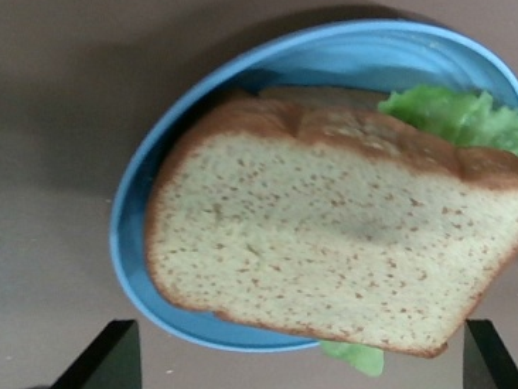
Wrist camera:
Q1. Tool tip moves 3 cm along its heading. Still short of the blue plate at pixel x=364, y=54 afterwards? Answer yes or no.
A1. yes

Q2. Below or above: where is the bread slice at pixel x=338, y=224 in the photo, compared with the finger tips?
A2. above

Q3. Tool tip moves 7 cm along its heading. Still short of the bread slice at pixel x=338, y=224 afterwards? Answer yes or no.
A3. no

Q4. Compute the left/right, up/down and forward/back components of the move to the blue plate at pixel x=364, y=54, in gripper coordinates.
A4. right 2.1 cm / up 8.5 cm / forward 6.5 cm

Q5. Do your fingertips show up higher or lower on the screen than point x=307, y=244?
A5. lower

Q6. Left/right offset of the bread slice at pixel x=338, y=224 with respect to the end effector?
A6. right 1.0 cm

